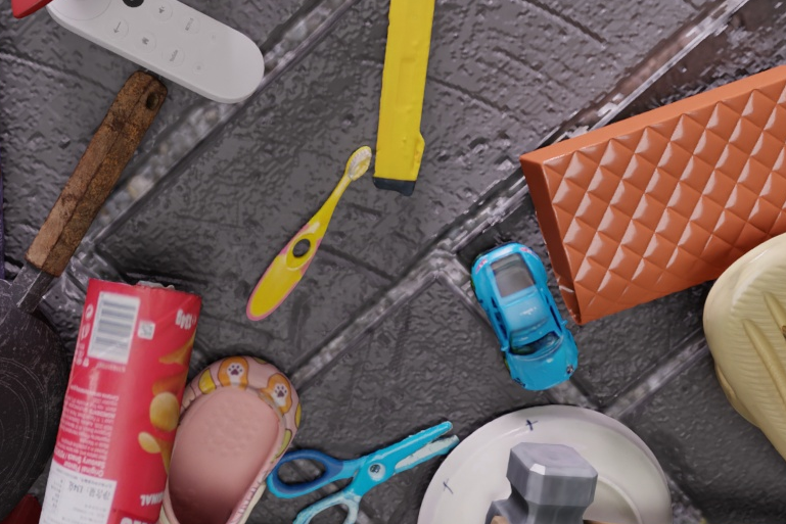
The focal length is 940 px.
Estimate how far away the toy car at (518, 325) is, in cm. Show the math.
Edges: (495, 248), (555, 386)
Real span ≈ 9.7 cm
Apparent span = sqrt((555 - 495)^2 + (386 - 248)^2) = 150 px
Distance = focal length * real span / apparent span = 940 * 9.7 / 150 = 60.8 cm
